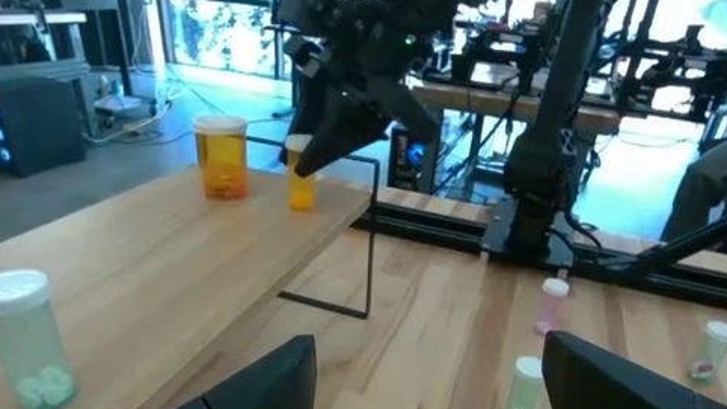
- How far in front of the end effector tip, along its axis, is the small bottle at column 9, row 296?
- 8.4 centimeters
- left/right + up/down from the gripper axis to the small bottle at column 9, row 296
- left by 16.3 centimeters; down by 2.2 centimeters
